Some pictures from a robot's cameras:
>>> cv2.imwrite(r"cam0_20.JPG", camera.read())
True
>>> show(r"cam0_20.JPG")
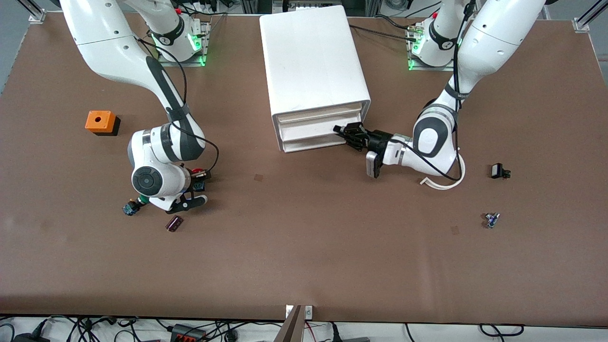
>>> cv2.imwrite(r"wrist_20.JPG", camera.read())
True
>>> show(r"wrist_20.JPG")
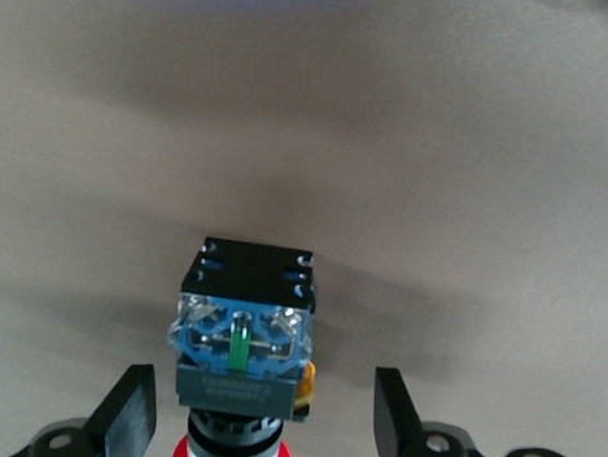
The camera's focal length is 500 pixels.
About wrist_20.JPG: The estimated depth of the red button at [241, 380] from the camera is 13 cm.
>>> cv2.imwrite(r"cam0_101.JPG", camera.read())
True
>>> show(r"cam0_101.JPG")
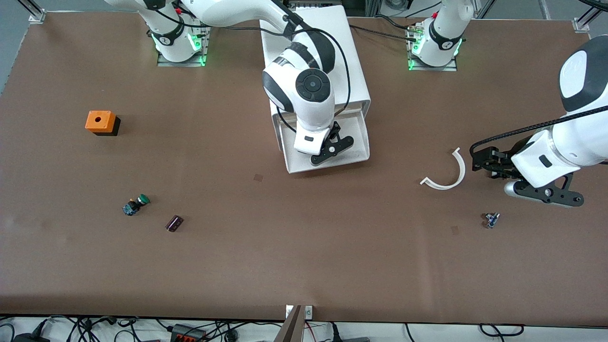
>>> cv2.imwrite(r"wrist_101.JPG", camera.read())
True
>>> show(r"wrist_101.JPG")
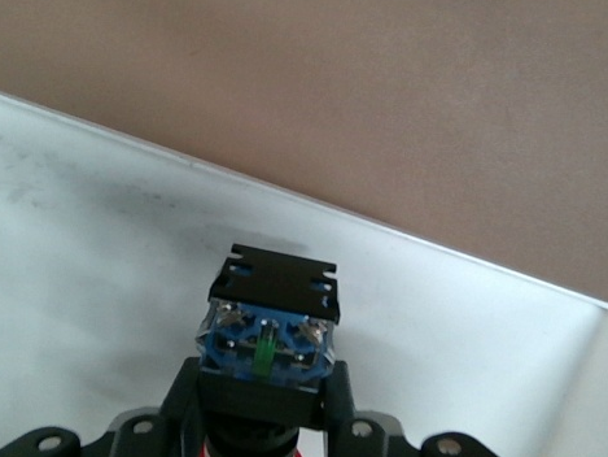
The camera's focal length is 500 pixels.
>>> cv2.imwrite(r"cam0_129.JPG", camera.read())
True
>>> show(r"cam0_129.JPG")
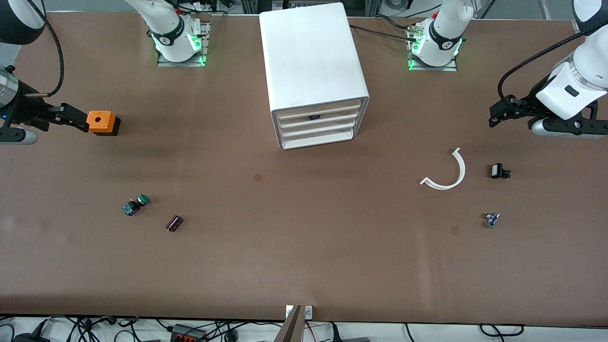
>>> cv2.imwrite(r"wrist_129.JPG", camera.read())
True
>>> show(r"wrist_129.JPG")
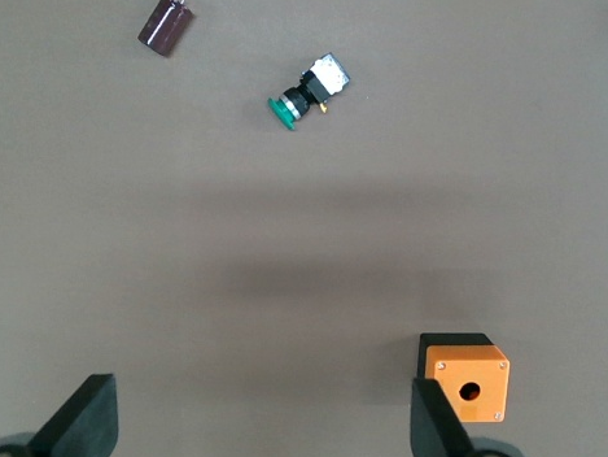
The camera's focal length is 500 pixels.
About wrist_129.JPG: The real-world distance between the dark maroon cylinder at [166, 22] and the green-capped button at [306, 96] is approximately 15 cm.
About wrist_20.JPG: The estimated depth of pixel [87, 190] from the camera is 14 cm.
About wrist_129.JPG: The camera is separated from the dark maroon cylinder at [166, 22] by 46 cm.
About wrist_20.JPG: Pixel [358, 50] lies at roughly 12 cm from the camera.
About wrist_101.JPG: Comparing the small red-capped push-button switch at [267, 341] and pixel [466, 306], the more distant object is pixel [466, 306].
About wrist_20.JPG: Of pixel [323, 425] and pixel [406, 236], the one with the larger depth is pixel [323, 425].
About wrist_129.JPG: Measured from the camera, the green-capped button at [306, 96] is 49 cm away.
